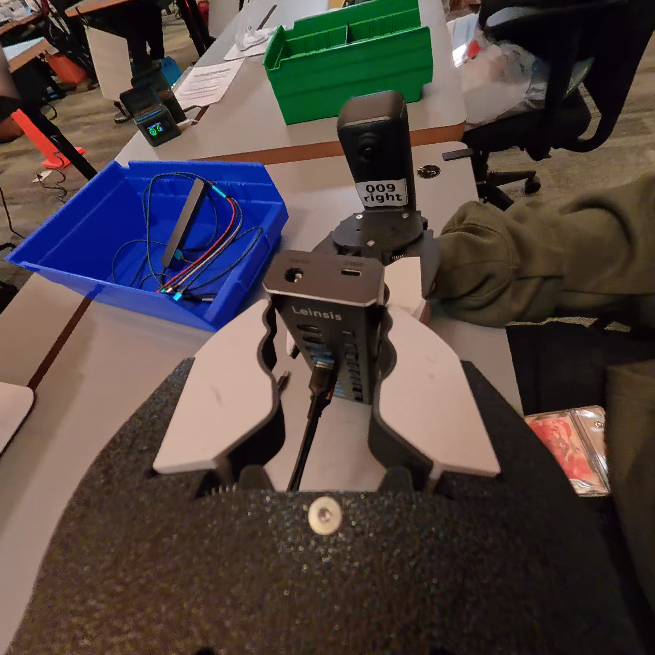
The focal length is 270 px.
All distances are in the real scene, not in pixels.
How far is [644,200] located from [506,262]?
12.1 cm

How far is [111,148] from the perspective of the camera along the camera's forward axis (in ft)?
8.189

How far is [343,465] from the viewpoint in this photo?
25.4 cm

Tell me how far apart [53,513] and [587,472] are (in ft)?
1.722

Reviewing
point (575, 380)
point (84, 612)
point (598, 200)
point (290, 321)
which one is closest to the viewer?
point (84, 612)

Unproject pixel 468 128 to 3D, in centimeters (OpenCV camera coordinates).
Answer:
(41.7, -58.6, 80.9)

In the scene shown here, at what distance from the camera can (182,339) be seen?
36.4 cm

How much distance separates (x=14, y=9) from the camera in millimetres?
3015

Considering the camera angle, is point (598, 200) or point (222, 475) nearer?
point (222, 475)

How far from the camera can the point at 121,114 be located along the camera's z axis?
283.2cm

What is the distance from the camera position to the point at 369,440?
78mm

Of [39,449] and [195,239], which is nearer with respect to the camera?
[39,449]

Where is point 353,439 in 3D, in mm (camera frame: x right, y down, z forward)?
(25, 108, 263)

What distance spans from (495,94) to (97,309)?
104.8 centimetres

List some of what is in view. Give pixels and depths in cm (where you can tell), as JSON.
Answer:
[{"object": "grey table", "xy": [106, 372], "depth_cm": 36.1}, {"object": "slim dark hub", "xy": [184, 219], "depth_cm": 39.8}, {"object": "green bin", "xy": [354, 71], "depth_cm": 47.7}, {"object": "black multi-port USB hub", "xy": [324, 301], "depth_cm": 11.2}, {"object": "blue bin", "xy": [244, 283], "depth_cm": 34.2}, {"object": "black USB cable plug", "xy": [320, 381]}]

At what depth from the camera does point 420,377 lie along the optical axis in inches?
3.28

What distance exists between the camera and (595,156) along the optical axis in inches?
53.45

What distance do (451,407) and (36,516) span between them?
0.432 m
